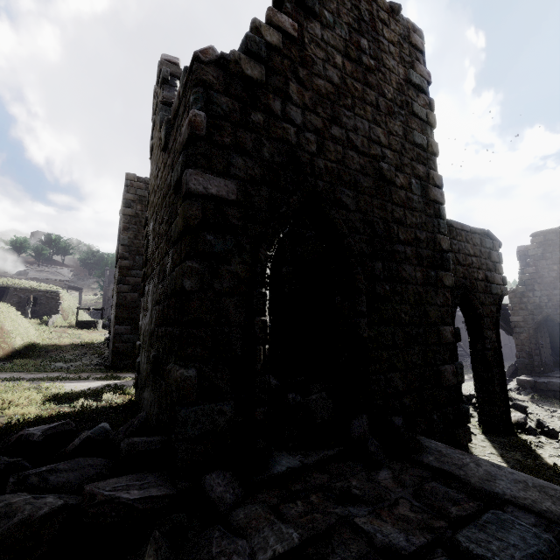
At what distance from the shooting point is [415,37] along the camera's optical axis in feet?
23.7

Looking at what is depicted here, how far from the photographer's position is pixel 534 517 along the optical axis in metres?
2.78

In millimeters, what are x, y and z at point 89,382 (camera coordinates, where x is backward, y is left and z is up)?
(-9406, 6393, -3454)

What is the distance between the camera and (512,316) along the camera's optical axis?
2023cm

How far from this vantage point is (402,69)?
6781 mm

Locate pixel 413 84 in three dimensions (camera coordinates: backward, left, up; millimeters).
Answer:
(-6891, -3284, 4813)

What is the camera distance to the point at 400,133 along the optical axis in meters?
6.34

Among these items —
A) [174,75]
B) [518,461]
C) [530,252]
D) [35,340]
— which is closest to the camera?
[518,461]

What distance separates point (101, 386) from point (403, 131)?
449 inches

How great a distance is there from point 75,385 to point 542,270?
26781 millimetres

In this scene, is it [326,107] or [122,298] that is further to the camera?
[122,298]

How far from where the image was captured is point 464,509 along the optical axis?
2914mm

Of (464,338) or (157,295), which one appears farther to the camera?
(464,338)

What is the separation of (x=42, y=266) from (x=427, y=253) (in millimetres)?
58670

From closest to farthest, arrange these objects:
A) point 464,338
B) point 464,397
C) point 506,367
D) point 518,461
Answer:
point 518,461 < point 464,397 < point 506,367 < point 464,338

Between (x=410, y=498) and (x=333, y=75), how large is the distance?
6.81 meters

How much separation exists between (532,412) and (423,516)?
13458 mm

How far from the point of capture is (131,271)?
14719 mm

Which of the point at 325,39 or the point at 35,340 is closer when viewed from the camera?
the point at 325,39

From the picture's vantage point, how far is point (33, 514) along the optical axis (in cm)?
231

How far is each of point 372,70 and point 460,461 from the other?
745cm

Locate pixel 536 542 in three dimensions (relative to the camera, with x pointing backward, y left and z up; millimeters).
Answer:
(-2367, -2171, -2223)

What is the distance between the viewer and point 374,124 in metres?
5.88
